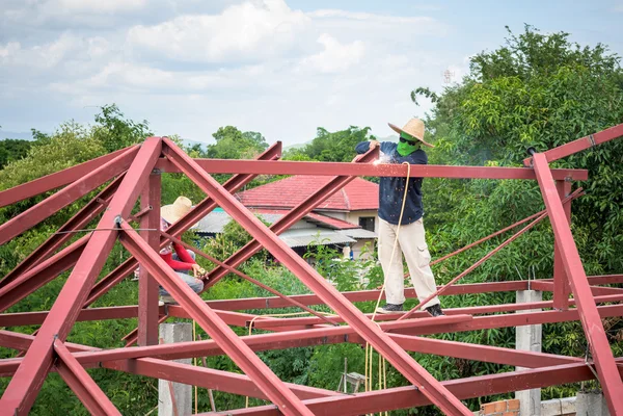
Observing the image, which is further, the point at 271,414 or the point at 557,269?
the point at 557,269

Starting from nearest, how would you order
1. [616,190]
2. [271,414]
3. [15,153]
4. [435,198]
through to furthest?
[271,414] → [616,190] → [435,198] → [15,153]

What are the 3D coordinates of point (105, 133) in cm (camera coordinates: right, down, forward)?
(-647, -233, 2375)

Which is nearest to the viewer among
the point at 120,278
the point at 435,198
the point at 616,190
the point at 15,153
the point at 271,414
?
the point at 271,414

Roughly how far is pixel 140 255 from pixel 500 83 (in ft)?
38.0

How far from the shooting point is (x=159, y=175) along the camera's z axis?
523 cm

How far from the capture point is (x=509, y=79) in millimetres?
15945

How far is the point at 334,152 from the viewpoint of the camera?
4684 cm

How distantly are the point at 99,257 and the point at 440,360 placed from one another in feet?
29.5

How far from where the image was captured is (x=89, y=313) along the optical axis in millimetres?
6730

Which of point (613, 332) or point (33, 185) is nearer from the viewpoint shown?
point (33, 185)

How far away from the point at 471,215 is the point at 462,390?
8304 millimetres

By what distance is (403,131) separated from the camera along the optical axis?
6.32 m

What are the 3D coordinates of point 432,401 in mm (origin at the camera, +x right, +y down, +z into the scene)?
(729, 1166, 4555)

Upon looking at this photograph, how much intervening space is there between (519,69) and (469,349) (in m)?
22.4

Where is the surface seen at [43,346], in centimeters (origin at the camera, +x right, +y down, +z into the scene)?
(-134, 69, 378)

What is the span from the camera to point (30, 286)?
4719 millimetres

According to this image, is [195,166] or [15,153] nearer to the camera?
[195,166]

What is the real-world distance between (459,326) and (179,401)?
3215mm

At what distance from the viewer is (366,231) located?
40250 millimetres

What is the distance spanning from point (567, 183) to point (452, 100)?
90.5 ft

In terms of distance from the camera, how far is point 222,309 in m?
7.43

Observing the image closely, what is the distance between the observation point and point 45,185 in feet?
17.5
